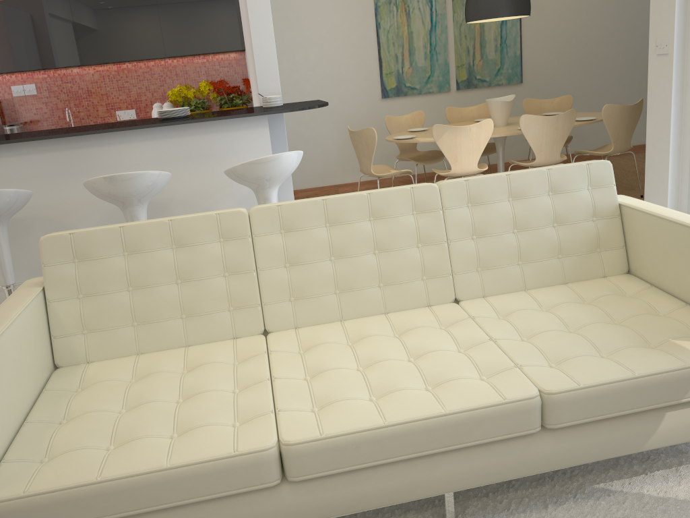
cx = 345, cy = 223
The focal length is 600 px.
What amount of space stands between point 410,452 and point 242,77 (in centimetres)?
550

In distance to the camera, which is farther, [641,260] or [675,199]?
[675,199]

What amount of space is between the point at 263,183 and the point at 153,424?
5.53 ft

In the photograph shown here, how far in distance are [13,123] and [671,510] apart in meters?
6.41

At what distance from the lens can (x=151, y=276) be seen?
2277 mm

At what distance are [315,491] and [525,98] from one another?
6353 mm

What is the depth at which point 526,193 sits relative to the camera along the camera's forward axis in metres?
2.51

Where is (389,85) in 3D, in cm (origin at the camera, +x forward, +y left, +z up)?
(684, -51, 159)

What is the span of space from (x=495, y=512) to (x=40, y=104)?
20.0 ft

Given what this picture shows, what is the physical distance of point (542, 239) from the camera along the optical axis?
98.8 inches

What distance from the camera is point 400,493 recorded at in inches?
68.9

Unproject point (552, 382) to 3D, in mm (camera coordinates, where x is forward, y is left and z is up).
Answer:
(1808, -630, -481)

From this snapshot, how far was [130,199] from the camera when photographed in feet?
10.3

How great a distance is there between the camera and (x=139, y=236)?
228 cm

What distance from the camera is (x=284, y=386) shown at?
1937 mm

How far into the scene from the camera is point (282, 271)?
7.73 ft

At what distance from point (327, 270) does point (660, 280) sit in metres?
1.32

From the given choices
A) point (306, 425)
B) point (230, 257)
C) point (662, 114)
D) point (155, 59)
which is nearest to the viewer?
point (306, 425)

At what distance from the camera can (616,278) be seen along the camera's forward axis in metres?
2.52

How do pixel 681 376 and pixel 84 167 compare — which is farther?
pixel 84 167

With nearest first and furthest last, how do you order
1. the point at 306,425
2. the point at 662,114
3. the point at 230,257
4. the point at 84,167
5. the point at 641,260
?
the point at 306,425 → the point at 230,257 → the point at 641,260 → the point at 84,167 → the point at 662,114

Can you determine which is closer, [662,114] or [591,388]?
[591,388]

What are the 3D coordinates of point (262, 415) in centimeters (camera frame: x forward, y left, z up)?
(180, 25, -58)
